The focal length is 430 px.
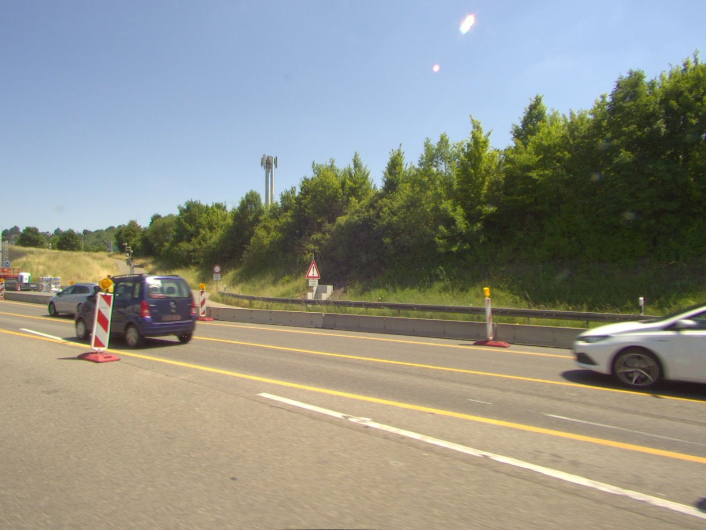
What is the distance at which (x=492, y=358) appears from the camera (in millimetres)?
9841

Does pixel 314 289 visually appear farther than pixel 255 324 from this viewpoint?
Yes

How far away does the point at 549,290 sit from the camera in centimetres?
2100

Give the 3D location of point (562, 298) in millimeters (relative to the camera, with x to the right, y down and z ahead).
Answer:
(9409, 1466, 20105)

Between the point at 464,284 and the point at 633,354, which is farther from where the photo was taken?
the point at 464,284

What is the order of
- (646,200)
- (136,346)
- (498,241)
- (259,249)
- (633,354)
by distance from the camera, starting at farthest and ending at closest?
1. (259,249)
2. (498,241)
3. (646,200)
4. (136,346)
5. (633,354)

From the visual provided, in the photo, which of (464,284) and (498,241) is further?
(498,241)

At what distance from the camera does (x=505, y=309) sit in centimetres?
1757

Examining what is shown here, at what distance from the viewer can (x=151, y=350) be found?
931 centimetres

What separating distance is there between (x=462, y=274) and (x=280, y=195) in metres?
30.2

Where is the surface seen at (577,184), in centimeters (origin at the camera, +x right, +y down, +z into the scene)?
(1166, -400, 2343)

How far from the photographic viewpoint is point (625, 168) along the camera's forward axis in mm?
20911

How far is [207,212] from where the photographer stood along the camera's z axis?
248 feet

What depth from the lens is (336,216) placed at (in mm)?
38009

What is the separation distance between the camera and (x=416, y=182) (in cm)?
2703

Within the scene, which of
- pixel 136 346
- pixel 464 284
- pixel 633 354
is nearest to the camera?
pixel 633 354

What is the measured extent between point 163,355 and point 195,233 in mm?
66322

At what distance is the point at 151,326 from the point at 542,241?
21254 mm

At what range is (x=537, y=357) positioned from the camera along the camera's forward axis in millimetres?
10248

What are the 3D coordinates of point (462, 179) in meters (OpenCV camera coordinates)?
(7.87, -5.90, 31.89)

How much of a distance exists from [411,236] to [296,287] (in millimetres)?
9451

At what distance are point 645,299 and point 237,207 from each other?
50.8m

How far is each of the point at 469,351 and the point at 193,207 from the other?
226 ft
